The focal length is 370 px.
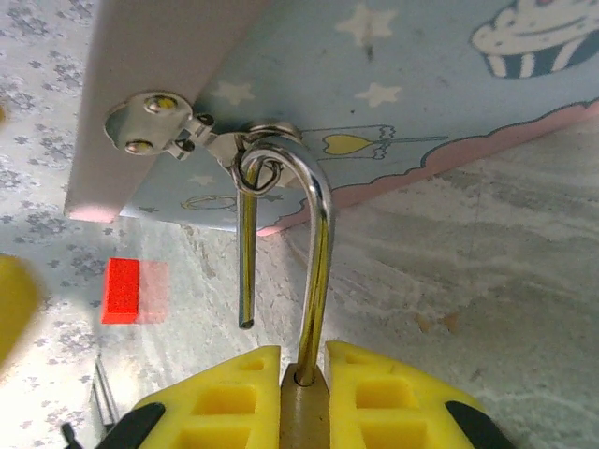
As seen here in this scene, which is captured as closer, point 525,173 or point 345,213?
point 525,173

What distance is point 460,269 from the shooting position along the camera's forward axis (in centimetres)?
8.1

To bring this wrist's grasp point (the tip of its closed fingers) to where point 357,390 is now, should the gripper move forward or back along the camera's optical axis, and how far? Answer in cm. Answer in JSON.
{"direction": "back", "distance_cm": 2.5}

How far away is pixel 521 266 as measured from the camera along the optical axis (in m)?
0.07

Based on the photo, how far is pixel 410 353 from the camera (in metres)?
0.09

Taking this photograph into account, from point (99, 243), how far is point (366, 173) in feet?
1.87

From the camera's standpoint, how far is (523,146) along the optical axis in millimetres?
74

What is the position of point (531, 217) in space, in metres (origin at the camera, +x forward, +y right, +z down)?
(0.070, 0.045, -0.001)

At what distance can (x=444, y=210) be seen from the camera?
87 millimetres

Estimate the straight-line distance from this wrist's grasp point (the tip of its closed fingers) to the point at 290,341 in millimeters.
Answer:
40

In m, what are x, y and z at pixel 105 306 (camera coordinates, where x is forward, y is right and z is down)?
(0.348, -0.188, 0.079)

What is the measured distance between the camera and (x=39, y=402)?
0.51 m

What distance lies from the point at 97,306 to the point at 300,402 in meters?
0.57

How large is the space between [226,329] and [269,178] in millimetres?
118

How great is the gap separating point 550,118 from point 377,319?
61 millimetres

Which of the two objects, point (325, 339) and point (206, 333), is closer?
point (325, 339)

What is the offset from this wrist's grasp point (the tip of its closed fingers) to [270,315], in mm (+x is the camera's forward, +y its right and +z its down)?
(53, -13, 1)

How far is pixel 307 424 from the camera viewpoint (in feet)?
0.25

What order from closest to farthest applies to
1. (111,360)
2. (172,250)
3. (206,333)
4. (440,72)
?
(440,72)
(206,333)
(172,250)
(111,360)

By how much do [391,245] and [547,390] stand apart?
47 mm

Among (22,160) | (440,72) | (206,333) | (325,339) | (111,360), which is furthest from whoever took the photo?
(22,160)

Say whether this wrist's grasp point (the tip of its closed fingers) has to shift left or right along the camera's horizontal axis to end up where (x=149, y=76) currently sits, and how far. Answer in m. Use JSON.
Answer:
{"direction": "left", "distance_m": 0.025}

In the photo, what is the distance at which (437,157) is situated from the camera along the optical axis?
8.4 centimetres

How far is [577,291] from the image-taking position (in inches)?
2.45

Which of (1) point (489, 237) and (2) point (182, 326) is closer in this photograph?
(1) point (489, 237)

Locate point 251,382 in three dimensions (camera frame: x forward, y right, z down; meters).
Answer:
(0.071, -0.010, 0.031)
